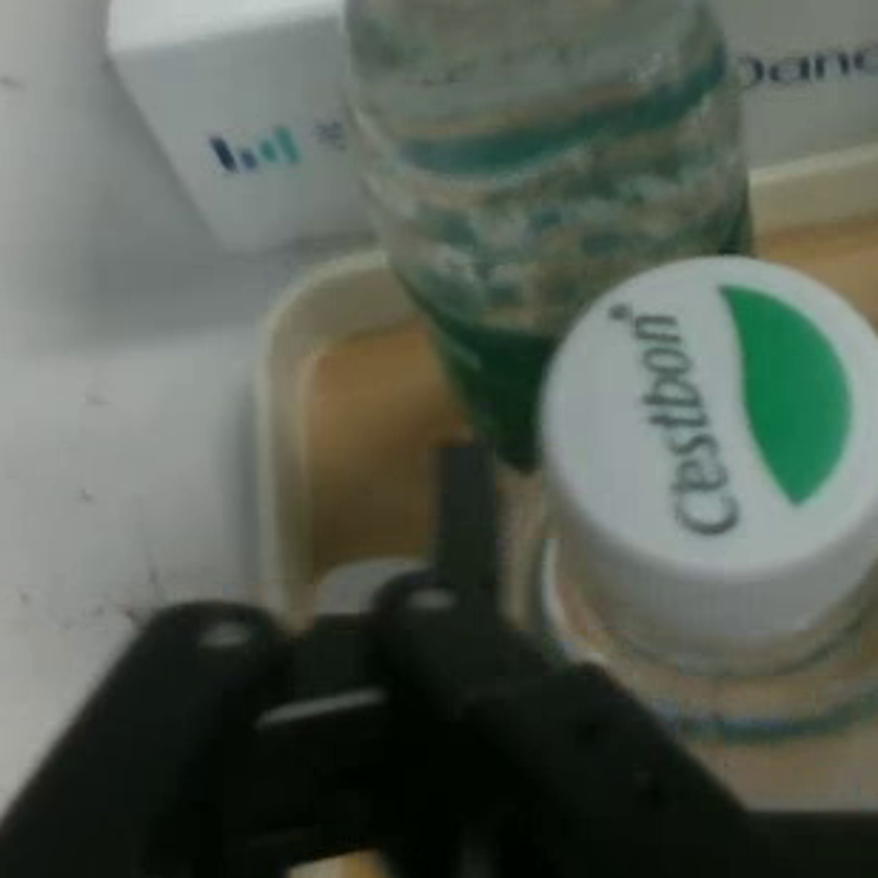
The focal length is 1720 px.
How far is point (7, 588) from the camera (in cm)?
36.6
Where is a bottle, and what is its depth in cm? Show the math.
Location: (543, 84)
Edge pixels: (351, 121), (706, 3)
Span in pixels = √((706 − 351)² + (121 − 3)²) = 374 px
Actual span ≈ 5.3 cm
Distance from the camera = focal length × actual span ÷ span in pixels = 1720 × 5.3 ÷ 374 = 24.4 cm
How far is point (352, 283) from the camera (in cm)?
36.6
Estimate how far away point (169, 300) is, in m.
0.40
